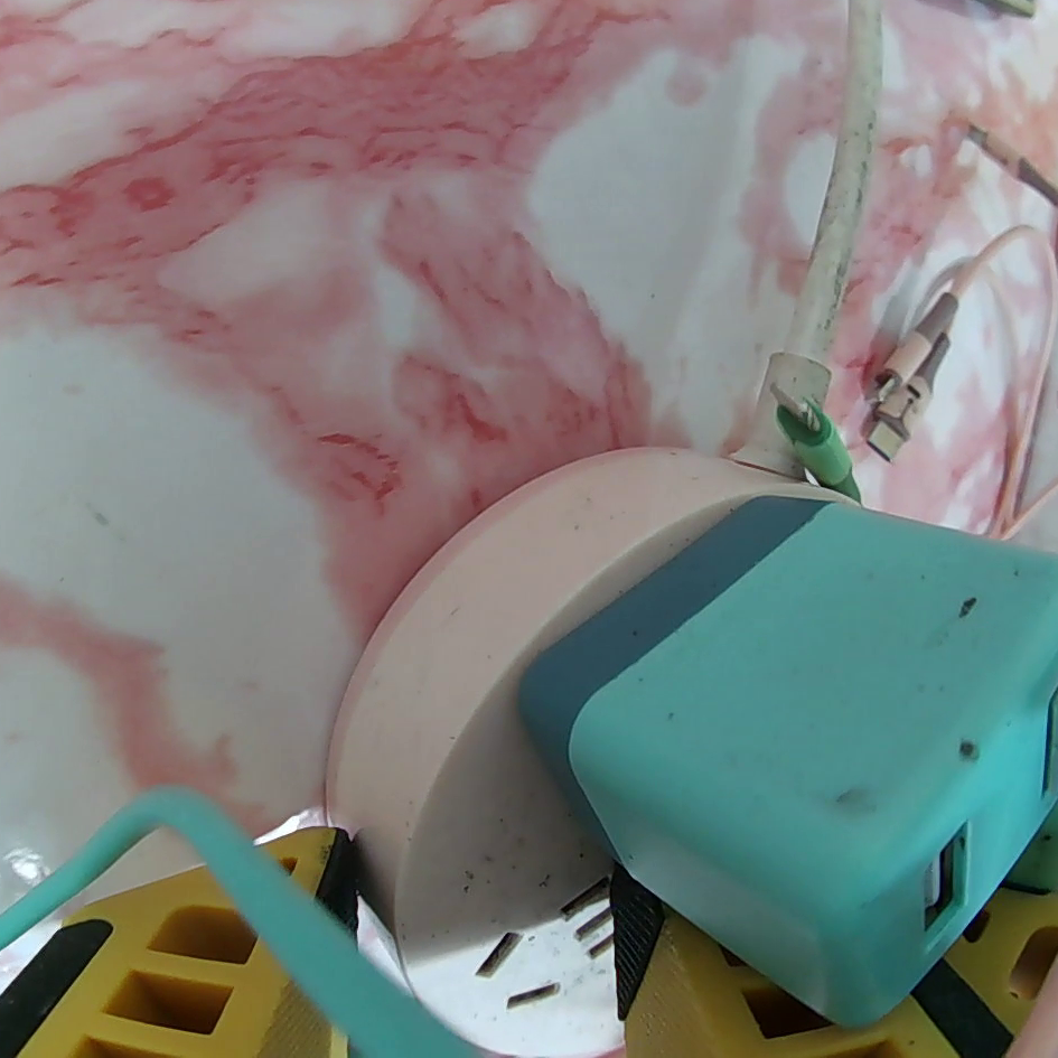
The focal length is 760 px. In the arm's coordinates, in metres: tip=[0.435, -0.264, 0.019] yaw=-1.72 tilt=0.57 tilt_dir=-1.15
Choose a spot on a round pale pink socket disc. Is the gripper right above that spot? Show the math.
Round pale pink socket disc: at (460, 630)
Where the gripper would land: (440, 837)
Offset right in the image ≈ 0.004 m
Offset up in the image ≈ 0.029 m
Image right, in the arm's axes = (cos(yaw), sin(yaw)) = (cos(-1.72), sin(-1.72)) = (-0.149, -0.989)
Image up, in the arm's axes = (-sin(yaw), cos(yaw)) = (0.989, -0.149)
Move = offset right × image right + offset up × image up = 0.004 × (-0.149, -0.989) + 0.029 × (0.989, -0.149) = (0.028, -0.008) m
New position = tip + move = (0.435, -0.264) + (0.028, -0.008) = (0.463, -0.272) m
Length of the move = √(0.028² + (-0.008)²) = 0.029 m
Lined up (within 0.02 m)? 0.029 ≥ 0.02, so no
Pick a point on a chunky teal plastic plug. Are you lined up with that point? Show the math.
Chunky teal plastic plug: at (827, 719)
Where the gripper would land: (440, 837)
Offset right in the image ≈ 0.010 m
Offset up in the image ≈ 0.034 m
Image right, in the arm's axes = (cos(yaw), sin(yaw)) = (cos(-1.72), sin(-1.72)) = (-0.149, -0.989)
Image up, in the arm's axes = (-sin(yaw), cos(yaw)) = (0.989, -0.149)
Move = offset right × image right + offset up × image up = 0.010 × (-0.149, -0.989) + 0.034 × (0.989, -0.149) = (0.032, -0.015) m
New position = tip + move = (0.435, -0.264) + (0.032, -0.015) = (0.467, -0.279) m
Length of the move = √(0.032² + (-0.015)²) = 0.035 m
Lined up (within 0.02 m)? 0.035 ≥ 0.02, so no
